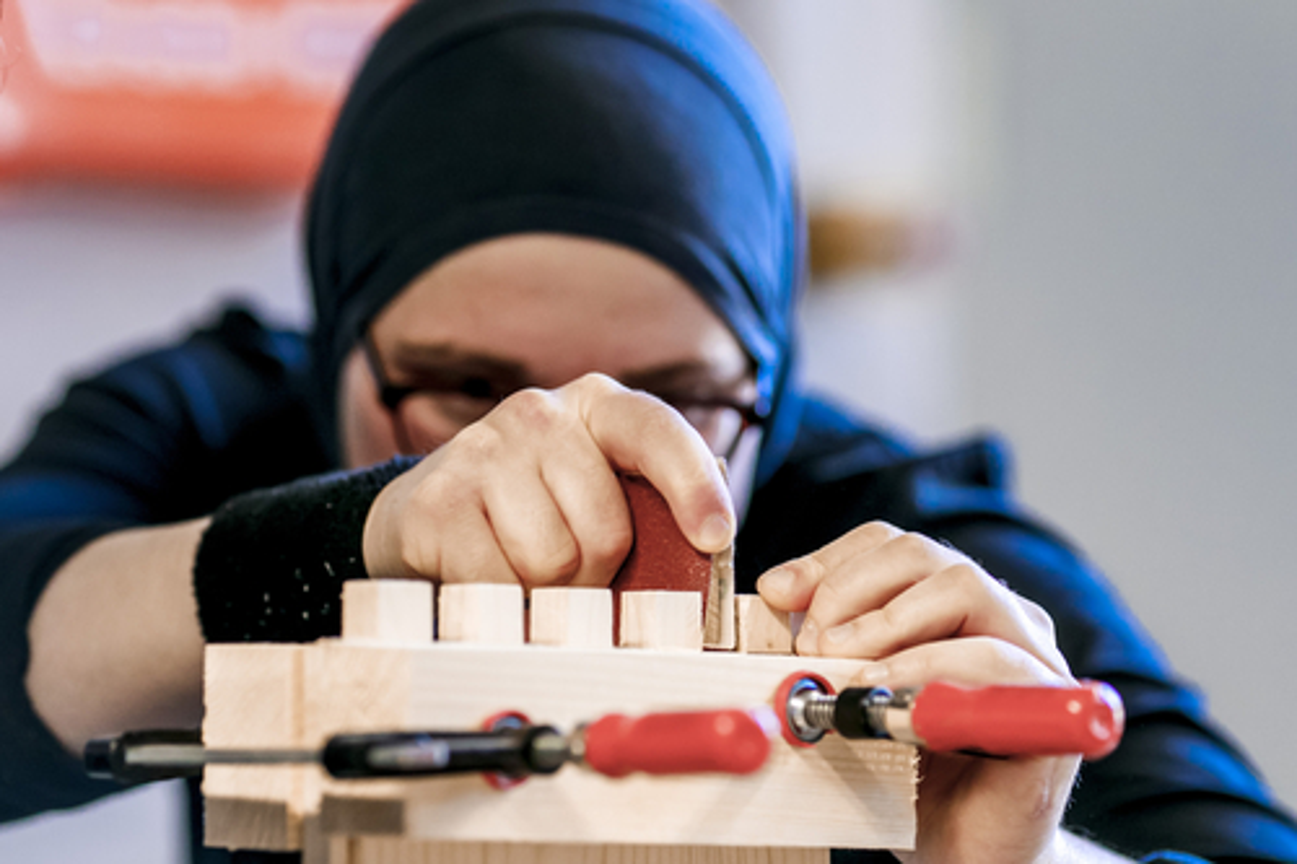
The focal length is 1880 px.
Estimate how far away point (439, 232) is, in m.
0.778
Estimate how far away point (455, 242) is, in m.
0.768
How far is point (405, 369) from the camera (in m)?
0.741
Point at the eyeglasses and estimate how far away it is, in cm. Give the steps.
Position in the image: (481, 395)
Edge pixels: (382, 400), (761, 421)
Apparent size = √((761 - 382)² + (421 - 400)²) = 380 px
True size ≈ 14.4 cm
Distance from the camera = focal length · true size / apparent size = 1880 · 14.4 / 380 = 71.2 cm
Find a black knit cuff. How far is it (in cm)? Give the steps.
Position in the image: (286, 556)
Edge pixels: (203, 631), (405, 457)
Apparent size = √((405 - 203)² + (631 - 457)²) = 267 px
True size ≈ 7.8 cm
Distance from the camera = focal length · true size / apparent size = 1880 · 7.8 / 267 = 54.9 cm
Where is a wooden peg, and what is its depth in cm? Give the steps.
Position in the image: (387, 611)
Edge pixels: (343, 608), (431, 613)
Apparent size = √((431 - 343)² + (613 - 608)²) = 88 px
True size ≈ 2.2 cm
Distance from the camera = focal length · true size / apparent size = 1880 · 2.2 / 88 = 47.0 cm
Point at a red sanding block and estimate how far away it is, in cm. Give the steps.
Position in the image: (675, 564)
Edge pixels: (621, 476), (732, 647)
Apparent size = √((732 - 621)² + (647 - 476)²) = 204 px
True size ≈ 5.7 cm
Distance from the camera = focal length · true size / apparent size = 1880 · 5.7 / 204 = 52.5 cm
